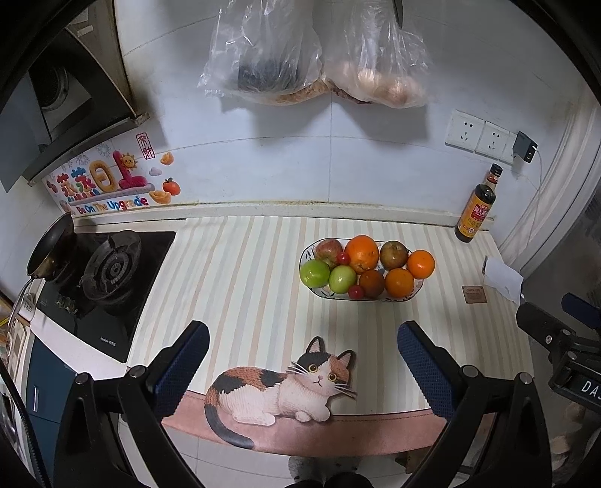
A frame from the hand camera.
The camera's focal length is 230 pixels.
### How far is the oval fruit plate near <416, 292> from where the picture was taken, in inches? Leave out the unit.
16.8

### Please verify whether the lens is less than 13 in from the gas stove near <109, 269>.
No.

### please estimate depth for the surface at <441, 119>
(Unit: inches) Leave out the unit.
13.8

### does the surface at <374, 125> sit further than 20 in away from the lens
No.

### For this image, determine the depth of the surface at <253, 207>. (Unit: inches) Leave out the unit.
23.5

